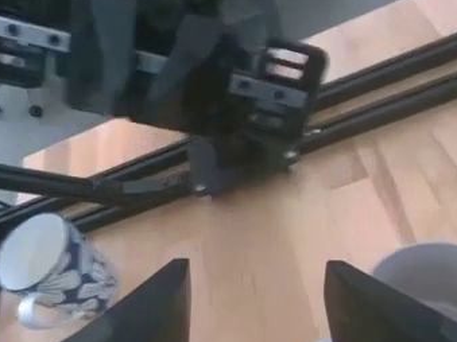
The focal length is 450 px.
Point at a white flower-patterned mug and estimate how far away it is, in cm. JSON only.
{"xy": [50, 268], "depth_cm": 40.0}
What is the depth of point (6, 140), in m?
2.27
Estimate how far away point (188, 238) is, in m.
0.50
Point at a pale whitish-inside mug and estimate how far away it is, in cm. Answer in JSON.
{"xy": [445, 274], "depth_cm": 32.8}
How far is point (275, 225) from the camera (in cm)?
46.0
